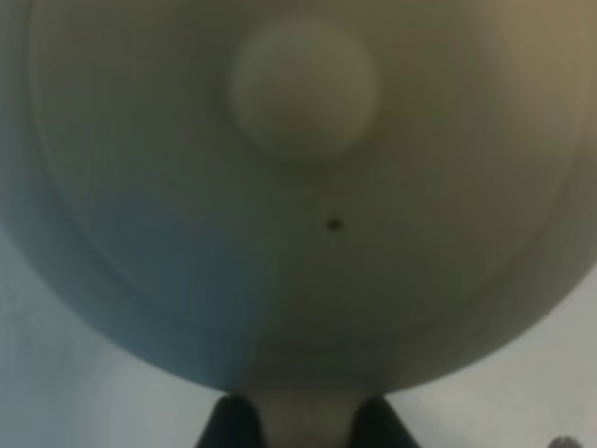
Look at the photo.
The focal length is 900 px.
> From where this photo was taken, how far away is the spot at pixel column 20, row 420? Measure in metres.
0.180 m
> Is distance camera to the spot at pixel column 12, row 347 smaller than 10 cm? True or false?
false
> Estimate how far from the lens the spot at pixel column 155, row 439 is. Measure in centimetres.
18.2 cm
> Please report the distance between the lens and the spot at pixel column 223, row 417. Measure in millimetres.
113 mm
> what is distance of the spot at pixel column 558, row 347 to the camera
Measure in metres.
0.185 m
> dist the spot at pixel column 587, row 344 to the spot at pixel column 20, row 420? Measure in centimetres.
11.4 cm
